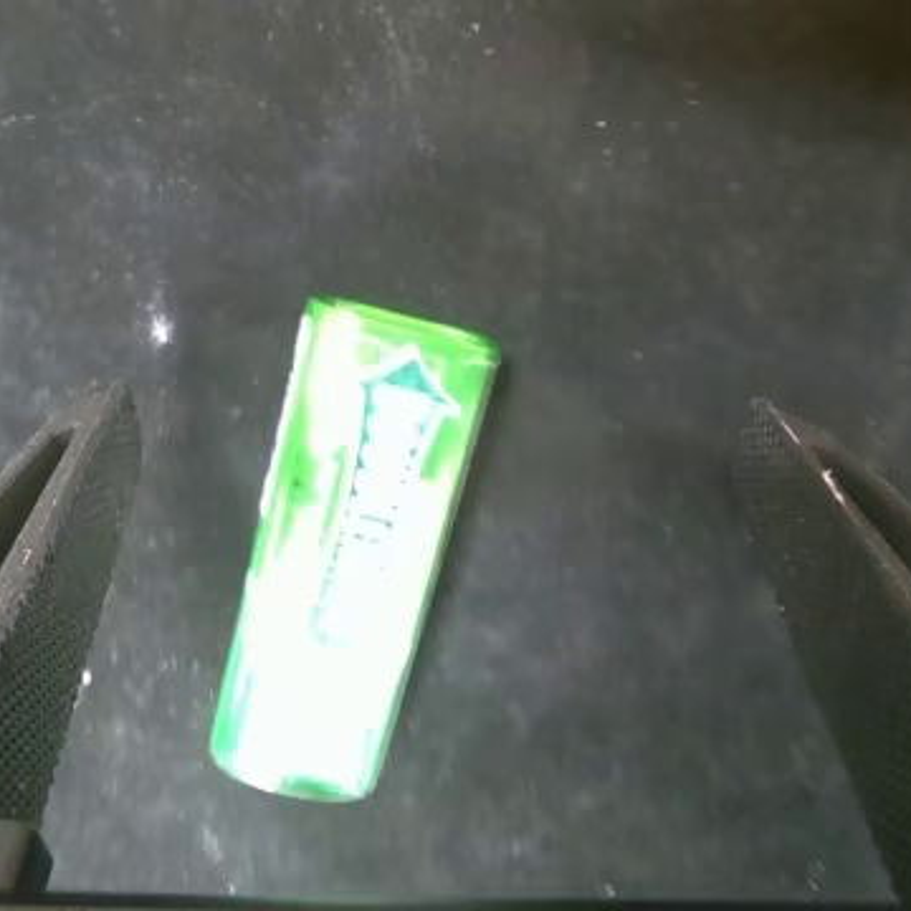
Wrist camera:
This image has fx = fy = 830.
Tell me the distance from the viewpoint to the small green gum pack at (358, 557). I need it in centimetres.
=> The small green gum pack at (358, 557) sits about 13.0 cm away.
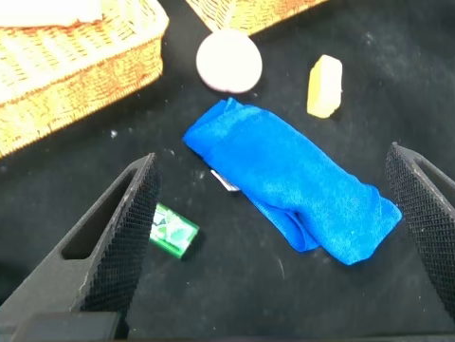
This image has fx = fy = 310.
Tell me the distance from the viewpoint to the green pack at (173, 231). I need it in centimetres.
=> The green pack at (173, 231) sits about 25.4 cm away.
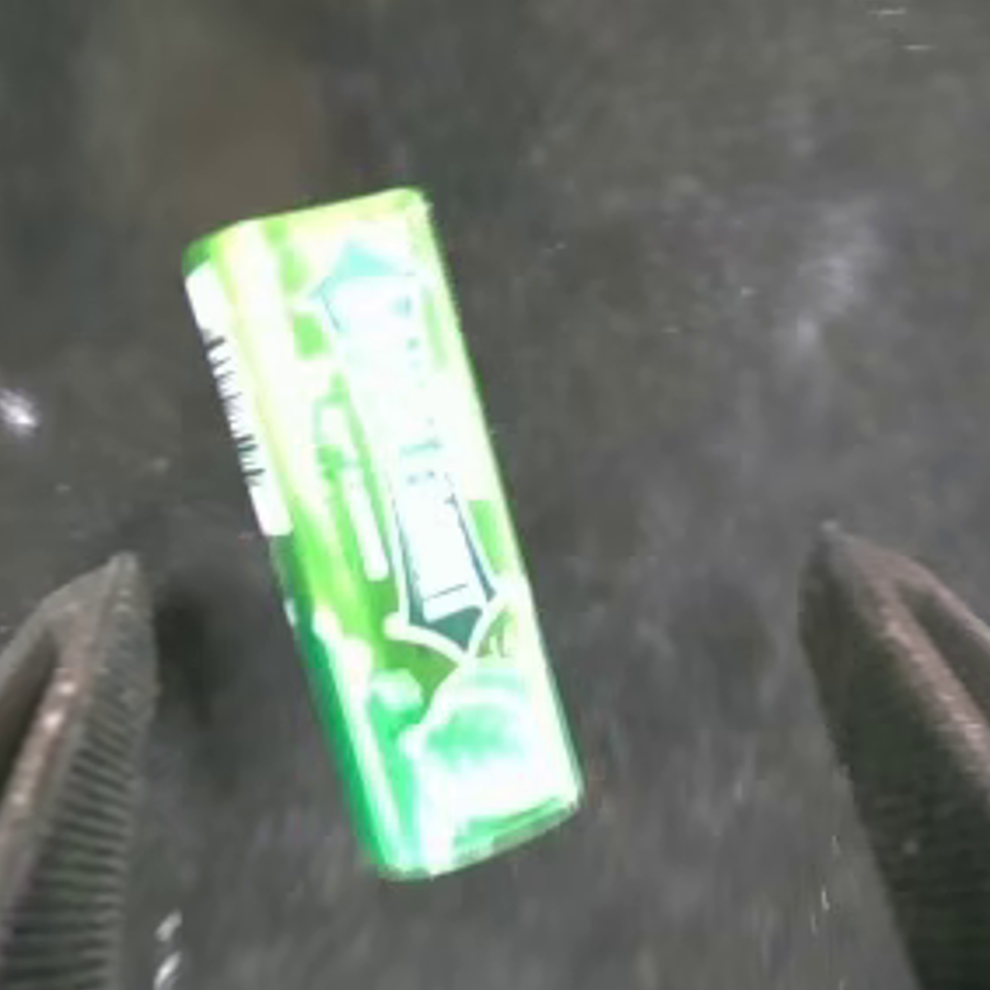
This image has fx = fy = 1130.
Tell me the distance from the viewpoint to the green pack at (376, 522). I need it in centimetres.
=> The green pack at (376, 522) sits about 13.7 cm away.
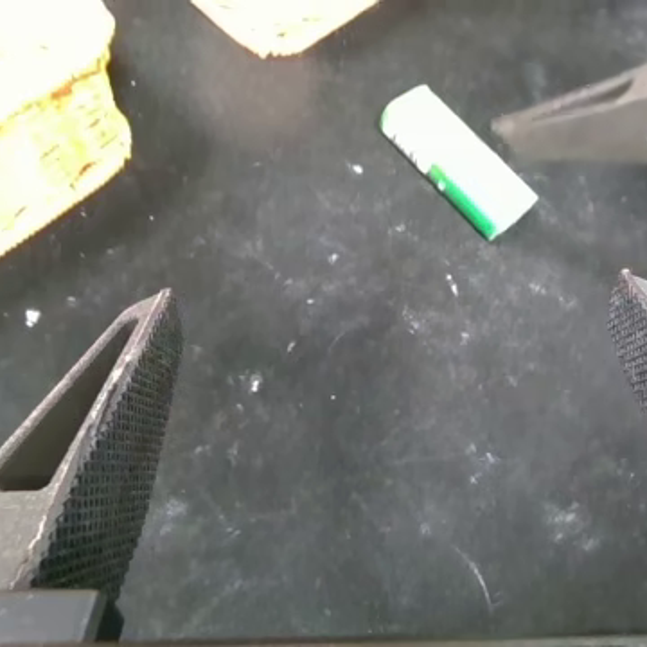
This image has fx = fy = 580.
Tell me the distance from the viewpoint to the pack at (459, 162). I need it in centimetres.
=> The pack at (459, 162) sits about 27.6 cm away.
